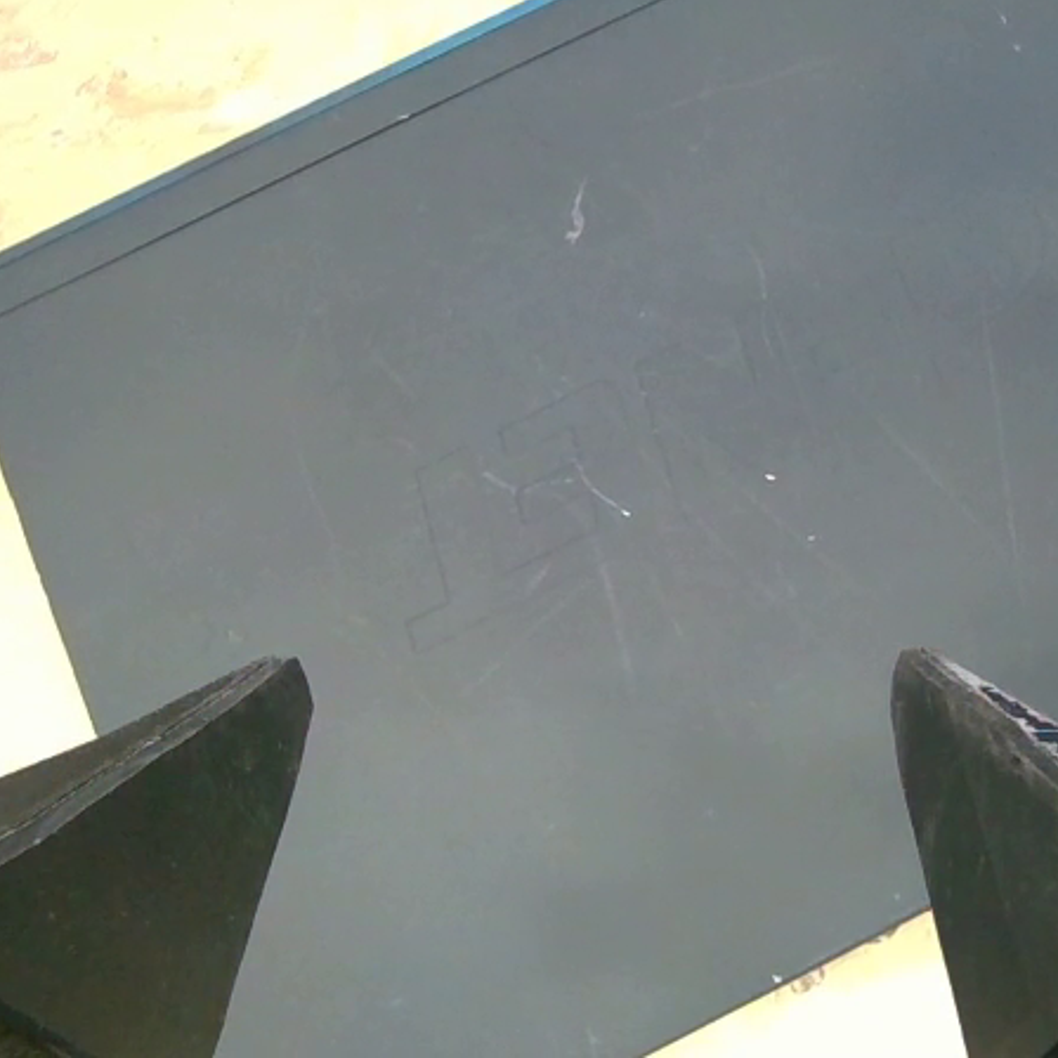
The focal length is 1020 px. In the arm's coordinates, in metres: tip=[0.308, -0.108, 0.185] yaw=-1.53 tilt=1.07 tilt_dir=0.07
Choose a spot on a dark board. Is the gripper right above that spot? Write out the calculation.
Dark board: pixel (974, 291)
Where the gripper would land: (651, 708)
Gap right in the image ≈ 0.093 m
Gap up in the image ≈ 0.117 m
Image right, in the arm's axes = (cos(yaw), sin(yaw)) = (cos(-1.53), sin(-1.53)) = (0.041, -0.999)
Image up, in the arm's axes = (-sin(yaw), cos(yaw)) = (0.999, 0.041)
Move = gap right × image right + gap up × image up = 0.093 × (0.041, -0.999) + 0.117 × (0.999, 0.041) = (0.121, -0.088) m
Target = tip + move = (0.308, -0.108) + (0.121, -0.088) = (0.429, -0.196) m
Distance to move = √(0.121² + (-0.088)²) = 0.150 m
Lined up (within 0.02 m)? 0.150 ≥ 0.02, so no
